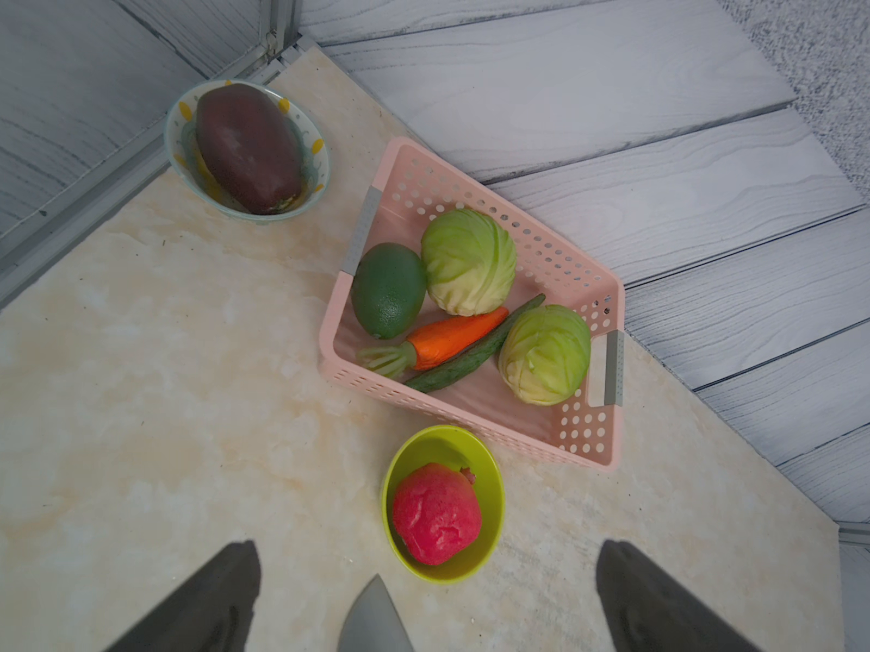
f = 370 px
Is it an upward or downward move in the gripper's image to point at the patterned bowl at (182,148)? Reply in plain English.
Camera frame says up.

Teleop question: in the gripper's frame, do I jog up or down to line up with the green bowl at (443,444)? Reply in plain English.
Go down.

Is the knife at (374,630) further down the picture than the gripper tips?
Yes.

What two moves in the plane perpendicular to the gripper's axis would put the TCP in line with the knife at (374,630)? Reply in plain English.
Move the gripper 1.3 in left and 9.2 in down.

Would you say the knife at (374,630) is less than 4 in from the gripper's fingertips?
no

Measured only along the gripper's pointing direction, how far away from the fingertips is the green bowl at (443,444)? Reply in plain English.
Close to 7.3 in.

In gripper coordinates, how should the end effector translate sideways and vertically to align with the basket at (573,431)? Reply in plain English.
Go 6.5 in right and 6.3 in down.

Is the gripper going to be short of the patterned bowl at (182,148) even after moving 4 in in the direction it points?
yes

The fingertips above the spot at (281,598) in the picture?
Yes.

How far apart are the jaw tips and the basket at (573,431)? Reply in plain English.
About 13.0 in from the basket at (573,431).

